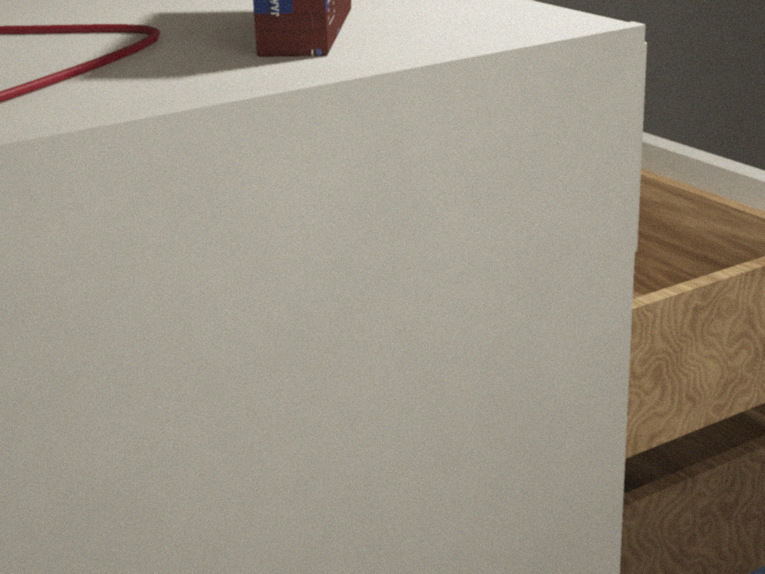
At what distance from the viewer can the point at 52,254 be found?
0.389m

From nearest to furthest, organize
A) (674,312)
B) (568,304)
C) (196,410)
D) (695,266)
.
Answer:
(196,410) < (568,304) < (674,312) < (695,266)

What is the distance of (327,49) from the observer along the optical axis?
0.460 metres

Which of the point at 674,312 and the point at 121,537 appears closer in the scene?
the point at 121,537

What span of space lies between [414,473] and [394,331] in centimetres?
6.4

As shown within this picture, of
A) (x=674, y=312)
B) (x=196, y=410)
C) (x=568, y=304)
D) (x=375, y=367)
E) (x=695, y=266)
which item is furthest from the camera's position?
(x=695, y=266)

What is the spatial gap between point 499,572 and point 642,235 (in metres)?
0.261

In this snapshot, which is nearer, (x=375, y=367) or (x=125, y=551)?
(x=125, y=551)

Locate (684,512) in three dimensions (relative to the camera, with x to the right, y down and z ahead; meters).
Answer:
(0.146, 0.109, 0.622)

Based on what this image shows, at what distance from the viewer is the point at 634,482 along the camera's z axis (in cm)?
74.7

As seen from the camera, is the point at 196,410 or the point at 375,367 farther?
the point at 375,367

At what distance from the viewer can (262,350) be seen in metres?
0.442

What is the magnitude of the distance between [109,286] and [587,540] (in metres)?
0.268

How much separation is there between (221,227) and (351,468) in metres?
0.115

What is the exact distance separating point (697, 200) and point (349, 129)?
31.4 cm

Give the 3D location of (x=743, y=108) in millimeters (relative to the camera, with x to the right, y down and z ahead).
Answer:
(486, -241, 1726)

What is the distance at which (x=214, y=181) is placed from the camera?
41.1 cm

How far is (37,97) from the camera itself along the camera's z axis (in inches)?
16.56

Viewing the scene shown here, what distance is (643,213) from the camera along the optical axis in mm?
728

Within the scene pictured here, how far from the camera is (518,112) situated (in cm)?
47.0

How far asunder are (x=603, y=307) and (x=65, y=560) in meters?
0.235

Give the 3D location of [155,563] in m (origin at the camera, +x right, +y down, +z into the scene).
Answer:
(-0.079, 0.096, 0.446)

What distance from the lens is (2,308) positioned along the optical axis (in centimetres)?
38.6
